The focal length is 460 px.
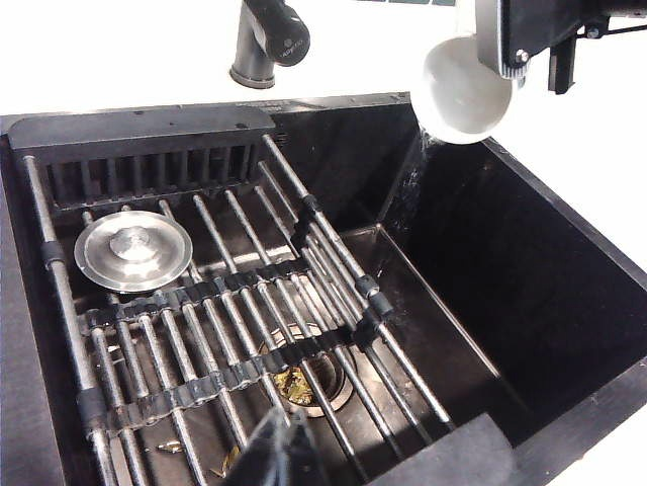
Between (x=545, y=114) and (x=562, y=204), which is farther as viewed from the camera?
(x=545, y=114)

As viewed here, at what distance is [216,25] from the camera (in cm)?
49.6

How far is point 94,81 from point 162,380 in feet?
0.92

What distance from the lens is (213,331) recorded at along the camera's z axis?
14.24 inches

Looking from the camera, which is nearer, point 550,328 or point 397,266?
point 550,328

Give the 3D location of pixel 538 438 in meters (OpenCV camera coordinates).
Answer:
(0.124, 0.117, 0.278)

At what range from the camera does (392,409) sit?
49.7 cm

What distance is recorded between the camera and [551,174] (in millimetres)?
518

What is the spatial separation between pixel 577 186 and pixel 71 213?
1.678ft

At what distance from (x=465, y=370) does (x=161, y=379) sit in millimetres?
367

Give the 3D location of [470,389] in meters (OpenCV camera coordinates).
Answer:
(0.160, 0.168, 0.534)

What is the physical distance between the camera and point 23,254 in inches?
11.21

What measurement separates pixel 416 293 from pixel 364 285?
0.30 meters

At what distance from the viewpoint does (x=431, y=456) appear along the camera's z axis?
250mm

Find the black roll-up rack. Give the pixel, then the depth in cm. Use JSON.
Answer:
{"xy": [234, 324], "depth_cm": 36.3}

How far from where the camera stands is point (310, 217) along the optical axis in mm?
388

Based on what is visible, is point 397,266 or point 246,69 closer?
point 246,69

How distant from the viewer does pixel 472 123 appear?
1.233ft
